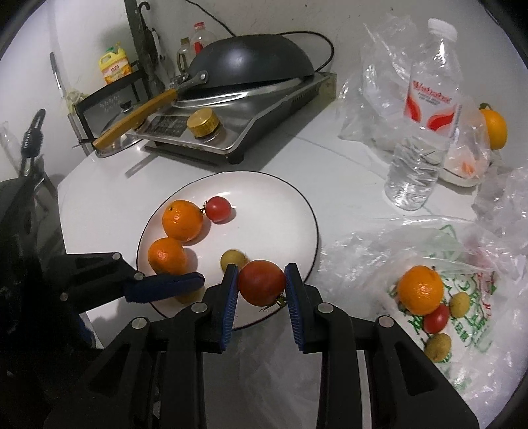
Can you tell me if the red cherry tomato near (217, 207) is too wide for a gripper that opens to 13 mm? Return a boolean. true
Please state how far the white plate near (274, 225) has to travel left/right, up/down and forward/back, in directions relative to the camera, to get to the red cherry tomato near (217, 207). left by 58 mm / up by 18 mm / back by 0 mm
